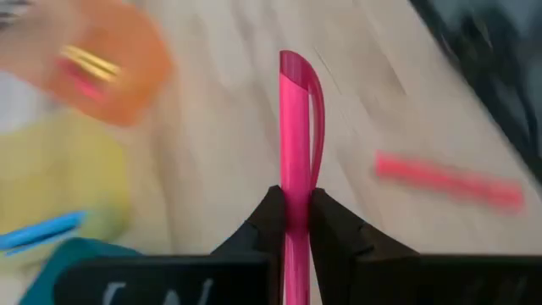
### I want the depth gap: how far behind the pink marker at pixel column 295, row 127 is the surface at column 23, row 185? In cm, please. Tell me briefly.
22.2 cm farther.

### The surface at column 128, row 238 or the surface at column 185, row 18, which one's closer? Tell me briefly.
Should be the surface at column 128, row 238.

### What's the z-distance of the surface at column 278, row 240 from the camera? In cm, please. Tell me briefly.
Maybe 6.6 cm.

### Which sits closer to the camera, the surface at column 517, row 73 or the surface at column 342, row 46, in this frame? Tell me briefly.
The surface at column 517, row 73, it seems.

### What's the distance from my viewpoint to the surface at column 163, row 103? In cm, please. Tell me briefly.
33.1 cm, roughly.

